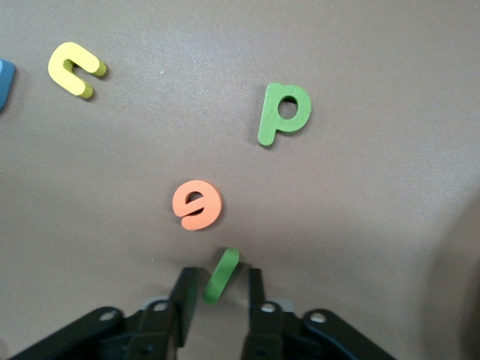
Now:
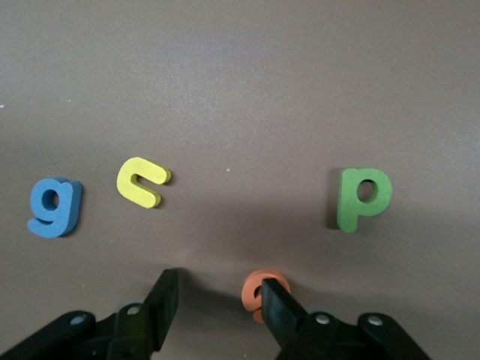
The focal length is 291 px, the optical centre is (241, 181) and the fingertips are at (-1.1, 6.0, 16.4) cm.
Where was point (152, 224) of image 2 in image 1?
[82, 116]
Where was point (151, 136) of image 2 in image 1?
[92, 28]
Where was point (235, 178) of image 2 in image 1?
[168, 82]
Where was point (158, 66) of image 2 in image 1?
out of view
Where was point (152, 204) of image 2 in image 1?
[81, 92]
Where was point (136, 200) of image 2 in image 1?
[66, 86]
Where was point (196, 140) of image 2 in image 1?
[134, 39]
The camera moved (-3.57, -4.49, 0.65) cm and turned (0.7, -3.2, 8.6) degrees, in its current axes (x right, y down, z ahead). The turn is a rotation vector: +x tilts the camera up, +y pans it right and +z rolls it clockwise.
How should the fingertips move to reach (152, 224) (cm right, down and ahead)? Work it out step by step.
Match in image 1: (82, 116)
Lens distortion: small
Without the rotation = (82, 116) rotated by (-0.7, 3.2, -8.6) degrees = (95, 144)
Parallax in y = 144 - 224 = -80 px
Pixels from centre = 144 - 181 = -37 px
Depth = (focal length * move down - pixels from centre * move ahead) / parallax = (291 * (-4.49) - (-37) * 0.65) / (-80) = (-1306.59 - (-24.05)) / (-80) = -1282.54 / (-80) = 16.0 cm
Right of the camera = (x - centre x) * depth / focal length = (152 - 241) * 16.0 / 291 = -4.9 cm
Down from the camera = (y - centre y) * depth / focal length = (224 - 181) * 16.0 / 291 = 2.4 cm
From the fingertips = (right, down, depth) - fingertips = (-4.9, 2.4, 16.0) - (-1.1, 6.0, 16.4) = (-3.8, -3.6, -0.4) cm
Between the fingers? no
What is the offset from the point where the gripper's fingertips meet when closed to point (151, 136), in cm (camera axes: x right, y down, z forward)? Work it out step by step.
Match in image 1: (92, 28)
Lens distortion: small
Without the rotation = (92, 28) rotated by (-0.7, 3.2, -8.6) degrees = (93, 59)
Parallax in y = 59 - 136 = -77 px
Pixels from centre = 59 - 181 = -122 px
Depth = (focal length * move down - pixels from centre * move ahead) / parallax = (291 * (-4.49) - (-122) * 0.65) / (-77) = (-1306.59 - (-79.3)) / (-77) = -1227.29 / (-77) = 15.9 cm
Right of the camera = (x - centre x) * depth / focal length = (151 - 241) * 15.9 / 291 = -4.9 cm
Down from the camera = (y - centre y) * depth / focal length = (136 - 181) * 15.9 / 291 = -2.5 cm
From the fingertips = (right, down, depth) - fingertips = (-4.9, -2.5, 15.9) - (-1.1, 6.0, 16.4) = (-3.8, -8.5, -0.5) cm
Between the fingers? no
